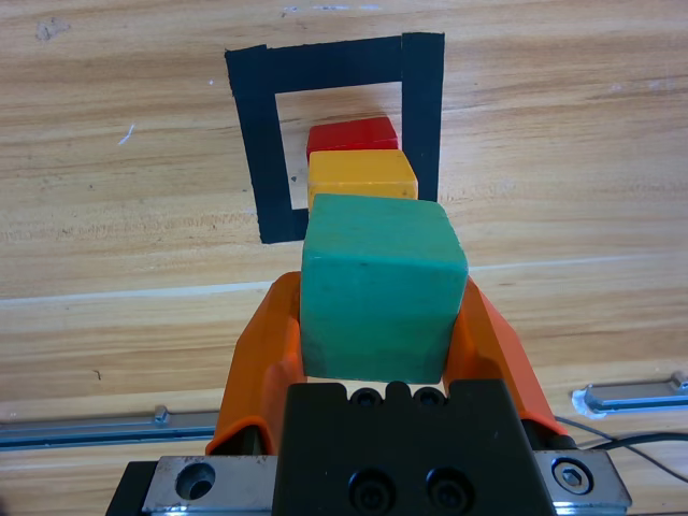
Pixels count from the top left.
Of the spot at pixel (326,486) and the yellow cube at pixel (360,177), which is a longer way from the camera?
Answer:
yellow cube at pixel (360,177)
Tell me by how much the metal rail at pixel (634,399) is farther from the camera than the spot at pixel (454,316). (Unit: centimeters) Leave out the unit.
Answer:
19.9
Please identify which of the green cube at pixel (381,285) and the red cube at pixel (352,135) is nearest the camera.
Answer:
green cube
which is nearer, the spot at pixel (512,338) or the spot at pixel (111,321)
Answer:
spot at pixel (512,338)
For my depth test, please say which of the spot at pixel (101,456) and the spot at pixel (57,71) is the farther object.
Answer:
spot at pixel (101,456)
